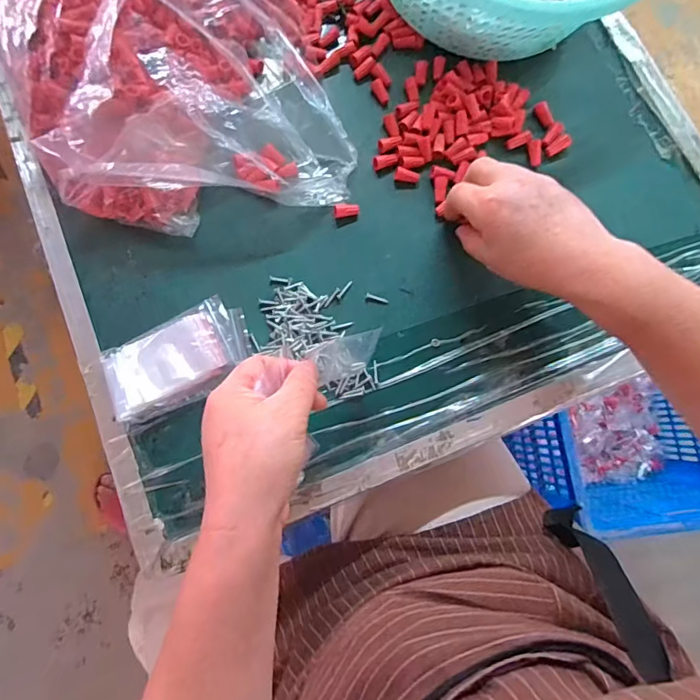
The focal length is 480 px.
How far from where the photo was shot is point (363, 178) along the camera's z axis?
1.454ft

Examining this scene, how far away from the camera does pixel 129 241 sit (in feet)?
1.361

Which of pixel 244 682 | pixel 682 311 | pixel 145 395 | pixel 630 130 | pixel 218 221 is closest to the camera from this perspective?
pixel 244 682

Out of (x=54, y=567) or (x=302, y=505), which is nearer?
(x=302, y=505)

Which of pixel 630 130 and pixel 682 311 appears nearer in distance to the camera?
pixel 682 311

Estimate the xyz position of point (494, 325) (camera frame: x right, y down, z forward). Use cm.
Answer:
(12.3, -2.3, 43.2)

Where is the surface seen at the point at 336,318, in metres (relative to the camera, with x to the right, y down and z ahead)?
(-0.013, -0.028, 0.418)

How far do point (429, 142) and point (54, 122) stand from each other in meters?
0.339

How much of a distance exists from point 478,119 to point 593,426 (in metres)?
0.927

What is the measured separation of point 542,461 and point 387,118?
74.1cm

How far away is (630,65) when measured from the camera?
483 millimetres

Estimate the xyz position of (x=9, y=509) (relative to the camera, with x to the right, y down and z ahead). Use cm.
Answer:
(-77.3, 36.0, 106.1)

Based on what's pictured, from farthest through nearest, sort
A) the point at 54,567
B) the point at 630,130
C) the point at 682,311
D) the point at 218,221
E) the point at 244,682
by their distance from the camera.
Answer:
the point at 54,567, the point at 630,130, the point at 218,221, the point at 682,311, the point at 244,682

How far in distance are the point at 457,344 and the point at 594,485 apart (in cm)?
92.3

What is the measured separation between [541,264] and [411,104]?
0.698 ft

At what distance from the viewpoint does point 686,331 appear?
319 millimetres

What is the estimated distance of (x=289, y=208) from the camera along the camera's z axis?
1.415ft

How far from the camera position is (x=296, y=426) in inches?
11.42

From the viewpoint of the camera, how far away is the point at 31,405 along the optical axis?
1102 mm

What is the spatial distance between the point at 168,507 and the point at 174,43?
416 millimetres

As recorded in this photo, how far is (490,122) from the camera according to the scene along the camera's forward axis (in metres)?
0.452

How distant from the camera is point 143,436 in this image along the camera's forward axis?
39.5 cm

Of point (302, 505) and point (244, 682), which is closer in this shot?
point (244, 682)
